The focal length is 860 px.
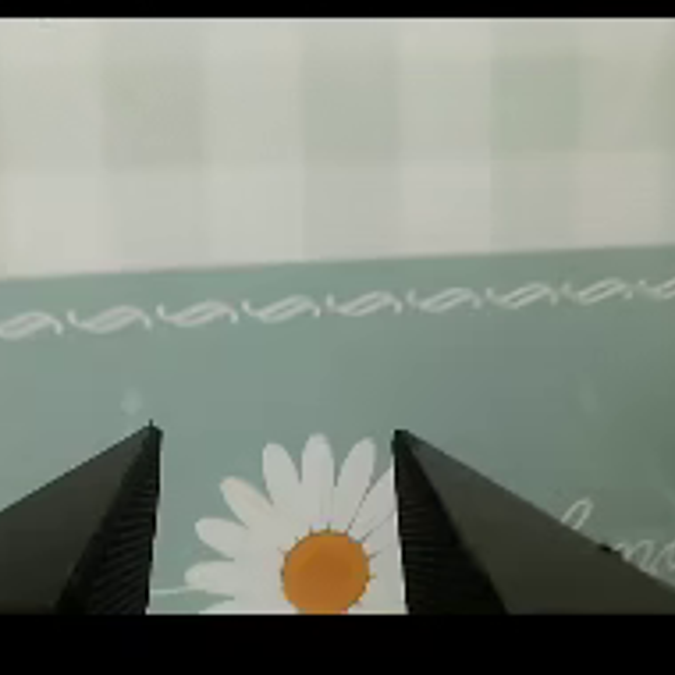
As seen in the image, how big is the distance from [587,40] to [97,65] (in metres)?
0.199

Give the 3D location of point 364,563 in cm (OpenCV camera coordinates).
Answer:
(1.1, 9.8, 37.1)

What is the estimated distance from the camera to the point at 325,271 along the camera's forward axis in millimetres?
351

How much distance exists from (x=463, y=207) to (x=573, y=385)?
0.308 ft

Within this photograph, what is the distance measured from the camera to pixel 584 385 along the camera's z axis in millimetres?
383

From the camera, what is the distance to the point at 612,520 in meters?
0.394

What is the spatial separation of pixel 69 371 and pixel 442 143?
0.177m

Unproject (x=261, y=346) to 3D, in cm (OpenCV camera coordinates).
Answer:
(-3.1, 0.4, 34.9)

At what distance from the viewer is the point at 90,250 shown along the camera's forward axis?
33.0 cm

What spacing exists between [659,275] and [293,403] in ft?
0.561

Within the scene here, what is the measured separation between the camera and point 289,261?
347mm

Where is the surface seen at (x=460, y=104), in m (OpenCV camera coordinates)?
(0.050, -0.095, 0.352)

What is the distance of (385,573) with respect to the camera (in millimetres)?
374

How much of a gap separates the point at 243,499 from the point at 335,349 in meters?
0.073

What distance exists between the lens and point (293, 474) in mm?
359

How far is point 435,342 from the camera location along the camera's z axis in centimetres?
36.5

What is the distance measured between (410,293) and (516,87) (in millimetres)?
95

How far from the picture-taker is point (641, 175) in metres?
0.374
